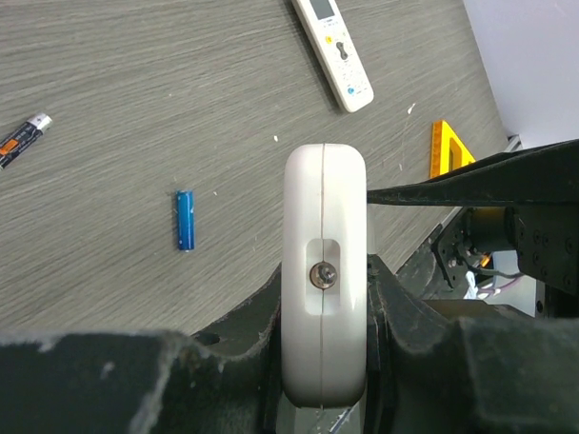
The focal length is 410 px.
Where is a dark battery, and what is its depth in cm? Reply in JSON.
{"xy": [15, 142], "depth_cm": 22.0}
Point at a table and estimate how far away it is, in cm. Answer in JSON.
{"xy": [177, 82], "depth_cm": 30.4}
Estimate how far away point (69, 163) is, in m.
0.246
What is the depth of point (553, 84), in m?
0.715
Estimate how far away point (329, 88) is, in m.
0.427
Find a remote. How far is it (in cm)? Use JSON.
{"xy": [333, 47], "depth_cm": 40.3}
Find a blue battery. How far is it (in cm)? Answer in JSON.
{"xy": [185, 221], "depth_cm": 28.6}
